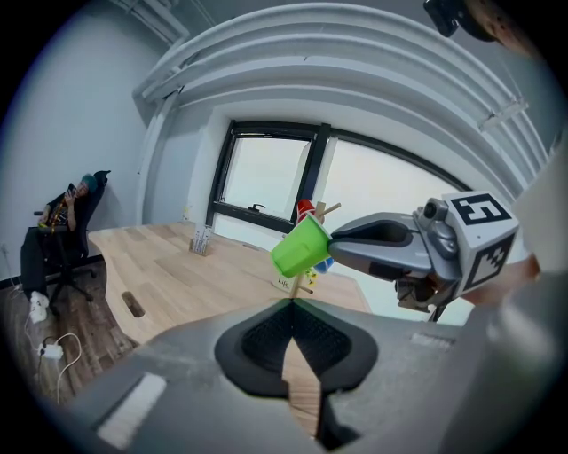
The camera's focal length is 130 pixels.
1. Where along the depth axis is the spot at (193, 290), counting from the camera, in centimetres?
34.7 cm
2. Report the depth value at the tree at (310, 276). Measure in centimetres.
48.8 cm
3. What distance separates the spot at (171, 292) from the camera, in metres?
0.301 m
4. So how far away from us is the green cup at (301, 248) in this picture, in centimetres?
15.9 cm
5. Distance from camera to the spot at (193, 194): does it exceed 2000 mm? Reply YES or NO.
NO
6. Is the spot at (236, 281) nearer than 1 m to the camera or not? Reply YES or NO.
YES
